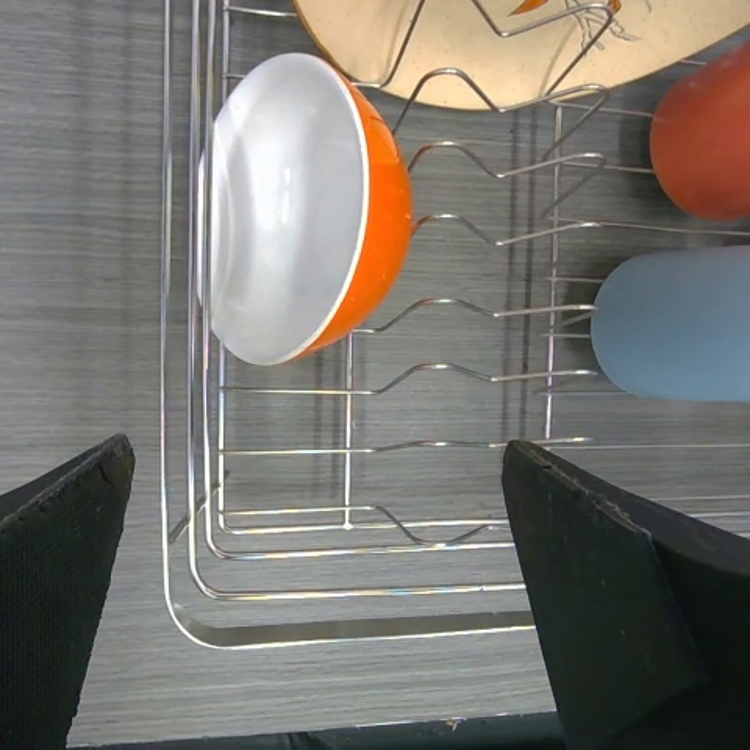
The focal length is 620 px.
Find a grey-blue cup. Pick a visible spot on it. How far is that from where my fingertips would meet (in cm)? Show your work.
Where the fingertips would meet: at (323, 453), depth ≈ 14.9 cm
Grey-blue cup: at (702, 324), depth ≈ 25.6 cm
Ahead = object depth − fingertip depth = 25.6 − 14.9 = 10.7 cm
Right of the fingertips ≈ 15.7 cm
Down from the fingertips ≈ -4.1 cm
Straight-line distance = √(ahead² + right² + down²) = √(10.7² + 15.7² + (-4.1)²) = 19.4 cm
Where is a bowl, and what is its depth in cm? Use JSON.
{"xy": [310, 175], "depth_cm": 24.7}
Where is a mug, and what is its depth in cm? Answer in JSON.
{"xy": [744, 132], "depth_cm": 27.4}
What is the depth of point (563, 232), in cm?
34.6
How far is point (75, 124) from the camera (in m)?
0.30
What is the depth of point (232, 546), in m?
0.33
